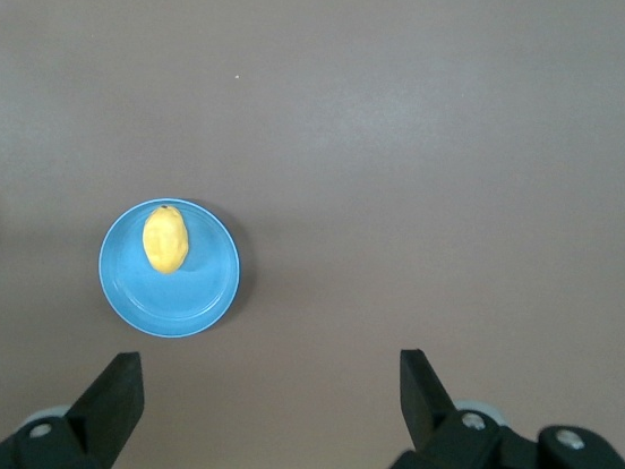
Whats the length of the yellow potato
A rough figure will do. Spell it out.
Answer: Nine centimetres.
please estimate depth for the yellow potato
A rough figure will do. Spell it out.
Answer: Fifty-seven centimetres.
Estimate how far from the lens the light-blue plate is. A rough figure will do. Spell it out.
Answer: Sixty-three centimetres.
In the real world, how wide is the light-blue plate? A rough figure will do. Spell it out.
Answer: Twenty centimetres.
